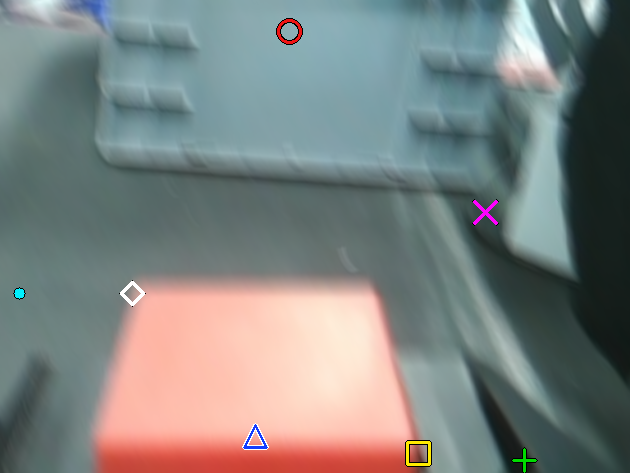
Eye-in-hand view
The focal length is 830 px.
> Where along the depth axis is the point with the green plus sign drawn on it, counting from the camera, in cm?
8.9
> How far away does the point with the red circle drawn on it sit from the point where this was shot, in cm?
80.1
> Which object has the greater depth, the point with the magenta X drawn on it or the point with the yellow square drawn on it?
point with the magenta X drawn on it
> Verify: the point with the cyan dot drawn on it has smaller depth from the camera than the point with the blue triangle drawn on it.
No.
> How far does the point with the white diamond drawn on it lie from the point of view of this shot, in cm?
60.5
